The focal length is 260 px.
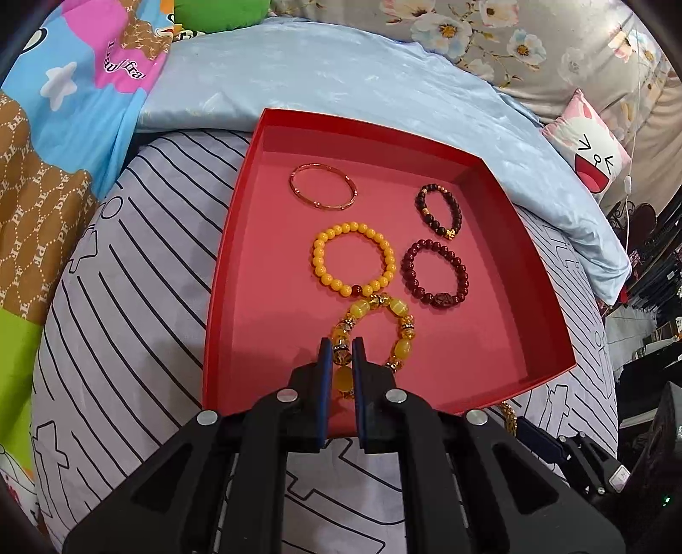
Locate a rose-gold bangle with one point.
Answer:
(323, 186)

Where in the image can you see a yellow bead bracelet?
(353, 259)

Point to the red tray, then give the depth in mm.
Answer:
(529,273), 192 mm

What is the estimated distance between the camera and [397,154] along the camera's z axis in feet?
0.799

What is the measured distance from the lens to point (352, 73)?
1.086 ft

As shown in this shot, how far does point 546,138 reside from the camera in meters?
0.668

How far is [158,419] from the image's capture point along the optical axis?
0.105 meters

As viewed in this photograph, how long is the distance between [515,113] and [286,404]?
1081 millimetres

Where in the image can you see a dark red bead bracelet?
(435, 275)

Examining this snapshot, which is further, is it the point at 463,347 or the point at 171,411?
the point at 463,347

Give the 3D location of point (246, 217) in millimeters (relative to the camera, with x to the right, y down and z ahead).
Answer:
(-70, -43, 181)

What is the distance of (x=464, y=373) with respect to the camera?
0.539 ft

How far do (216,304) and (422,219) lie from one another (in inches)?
7.61

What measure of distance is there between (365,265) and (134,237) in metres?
0.181

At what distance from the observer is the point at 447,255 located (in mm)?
214

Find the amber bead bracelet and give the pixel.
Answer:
(375, 330)

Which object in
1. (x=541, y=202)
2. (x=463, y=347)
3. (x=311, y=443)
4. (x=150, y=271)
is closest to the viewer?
(x=311, y=443)

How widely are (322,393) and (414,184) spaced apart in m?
0.238

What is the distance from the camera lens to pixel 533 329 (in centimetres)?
18.0

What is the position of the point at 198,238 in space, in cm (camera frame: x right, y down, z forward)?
(-10.3, -2.8, 16.9)

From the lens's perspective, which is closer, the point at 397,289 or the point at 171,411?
the point at 171,411

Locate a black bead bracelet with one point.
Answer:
(439, 210)

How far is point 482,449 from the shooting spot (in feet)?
0.165
